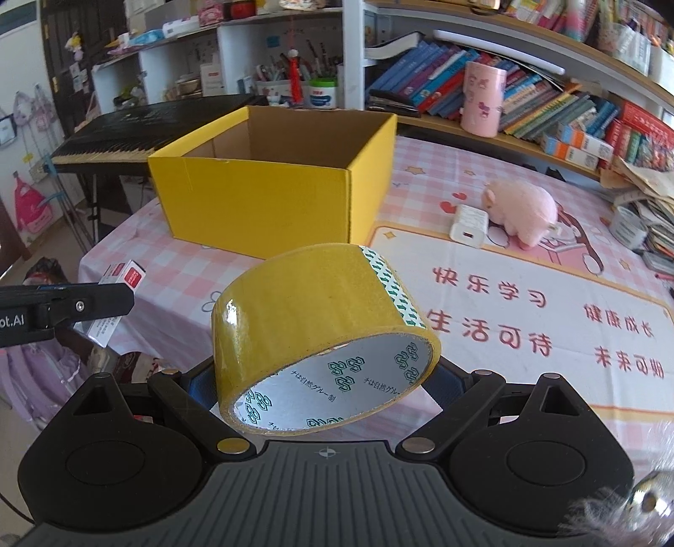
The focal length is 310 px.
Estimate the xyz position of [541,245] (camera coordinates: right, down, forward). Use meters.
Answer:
(0.297, -0.047, 0.357)

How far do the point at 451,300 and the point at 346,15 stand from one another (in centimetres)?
61.7

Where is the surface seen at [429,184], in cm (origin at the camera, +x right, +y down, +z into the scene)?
(16.5, -15.0, 46.4)

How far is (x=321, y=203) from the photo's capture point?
0.848 ft

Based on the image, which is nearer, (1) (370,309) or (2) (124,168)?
(1) (370,309)

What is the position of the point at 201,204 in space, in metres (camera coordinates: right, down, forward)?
(-0.132, -0.080, 0.312)

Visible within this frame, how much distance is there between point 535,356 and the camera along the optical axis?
237mm

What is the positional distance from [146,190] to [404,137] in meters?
1.117

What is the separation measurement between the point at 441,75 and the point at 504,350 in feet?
2.099

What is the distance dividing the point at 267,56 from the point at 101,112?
828mm

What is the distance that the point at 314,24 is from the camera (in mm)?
750

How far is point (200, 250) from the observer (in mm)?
355

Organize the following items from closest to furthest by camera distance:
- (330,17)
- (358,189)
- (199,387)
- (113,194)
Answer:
(199,387), (358,189), (330,17), (113,194)

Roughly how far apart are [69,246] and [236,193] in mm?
2129

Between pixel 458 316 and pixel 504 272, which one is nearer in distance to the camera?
pixel 458 316

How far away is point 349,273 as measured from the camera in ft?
0.325

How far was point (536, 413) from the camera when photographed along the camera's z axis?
0.059 m

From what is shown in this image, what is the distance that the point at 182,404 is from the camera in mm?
70

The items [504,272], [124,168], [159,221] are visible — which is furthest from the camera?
[124,168]

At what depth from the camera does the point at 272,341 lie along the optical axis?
86 mm

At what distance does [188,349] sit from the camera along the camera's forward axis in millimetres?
315

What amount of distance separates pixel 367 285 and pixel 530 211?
33.2 cm

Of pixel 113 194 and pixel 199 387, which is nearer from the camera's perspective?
pixel 199 387
